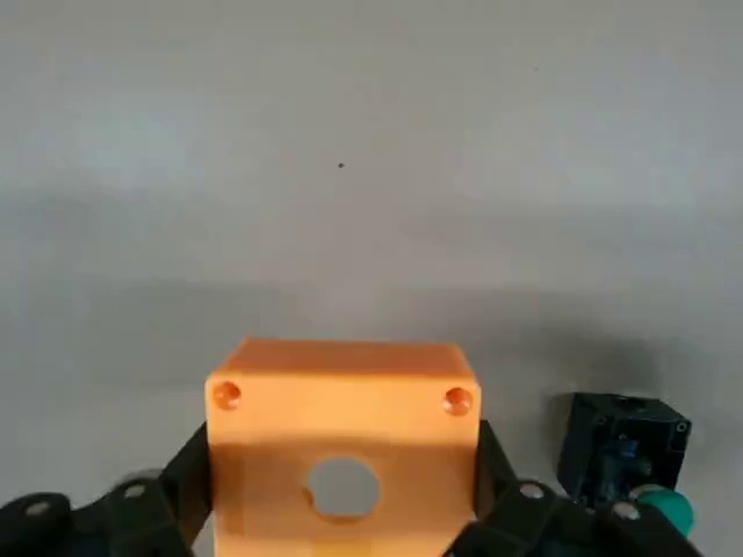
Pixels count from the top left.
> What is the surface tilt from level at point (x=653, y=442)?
10°.
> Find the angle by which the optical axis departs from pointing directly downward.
11°.
